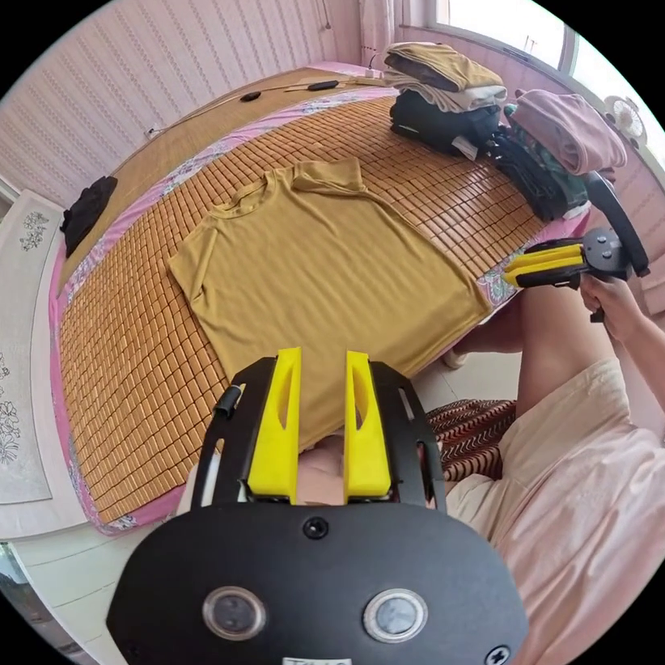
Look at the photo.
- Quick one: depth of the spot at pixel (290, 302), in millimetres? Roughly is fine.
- Somewhere near 447 mm.
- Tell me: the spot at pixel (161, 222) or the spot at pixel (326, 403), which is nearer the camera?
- Going with the spot at pixel (326, 403).
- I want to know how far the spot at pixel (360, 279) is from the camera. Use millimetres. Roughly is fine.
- Its depth is about 447 mm.
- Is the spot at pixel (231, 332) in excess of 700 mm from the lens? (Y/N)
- N.
